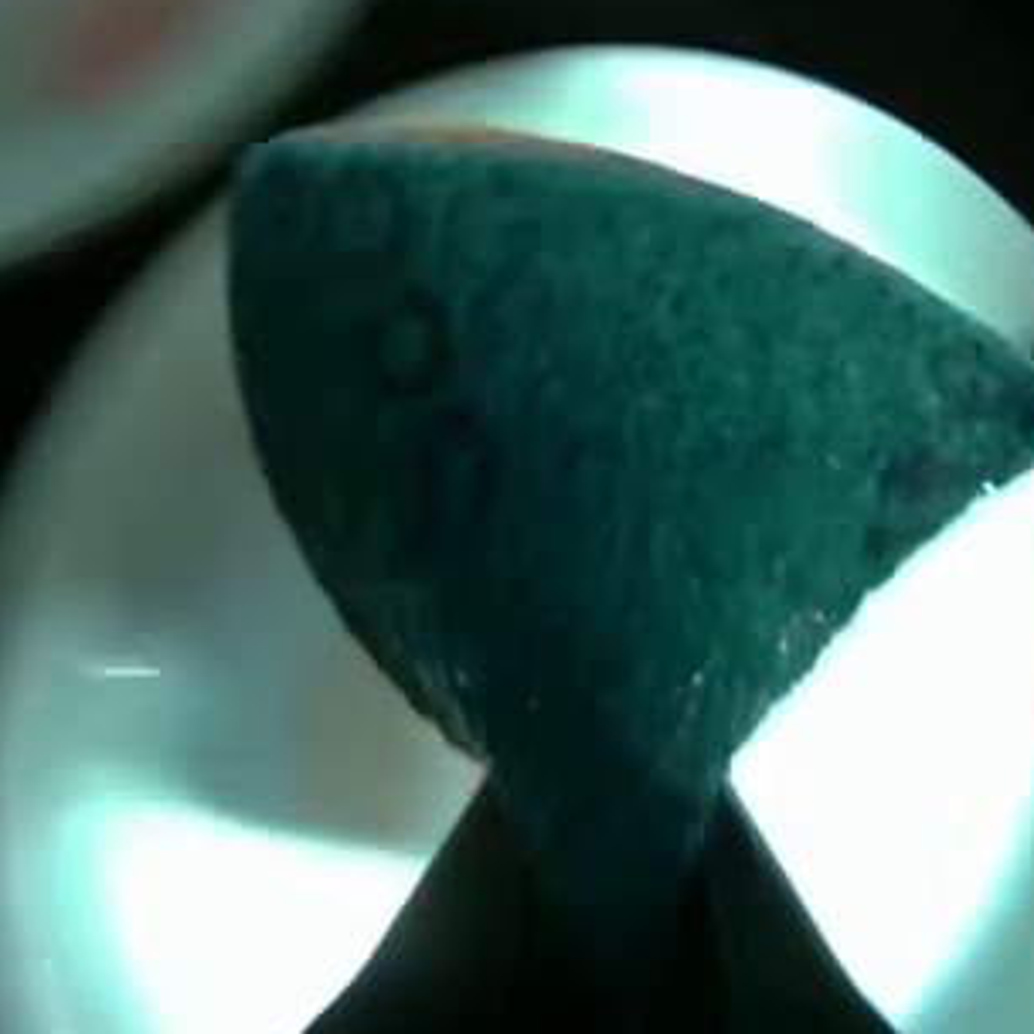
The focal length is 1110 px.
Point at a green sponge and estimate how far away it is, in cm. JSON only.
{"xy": [630, 416], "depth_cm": 7.8}
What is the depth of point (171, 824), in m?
0.143
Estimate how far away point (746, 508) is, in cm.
7.7
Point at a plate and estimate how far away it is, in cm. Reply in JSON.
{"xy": [205, 790], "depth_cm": 14.5}
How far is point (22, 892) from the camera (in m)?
0.134
